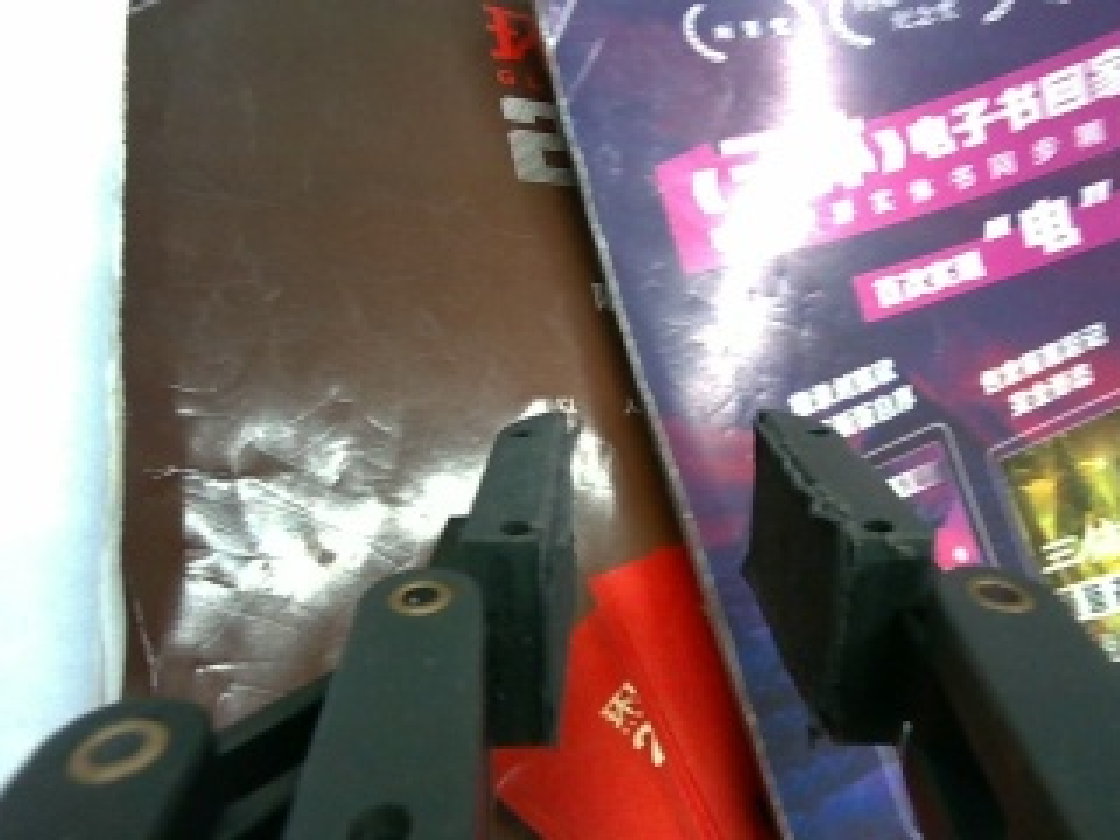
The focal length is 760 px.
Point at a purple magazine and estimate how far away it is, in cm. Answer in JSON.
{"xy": [981, 264], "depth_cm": 14.8}
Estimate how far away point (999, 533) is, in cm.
13.3
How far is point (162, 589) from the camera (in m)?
0.094
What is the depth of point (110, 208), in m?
0.114
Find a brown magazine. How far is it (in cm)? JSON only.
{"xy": [316, 351], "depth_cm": 11.7}
